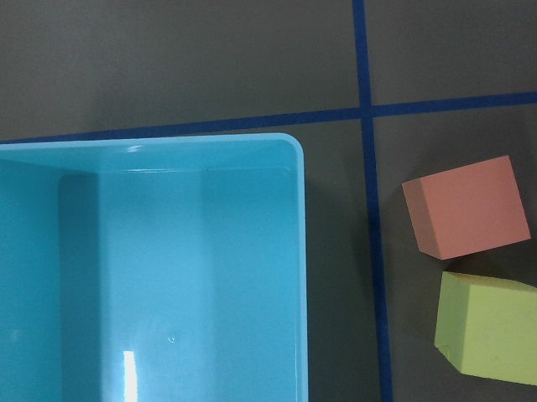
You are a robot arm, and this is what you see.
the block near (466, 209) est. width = 8 centimeters
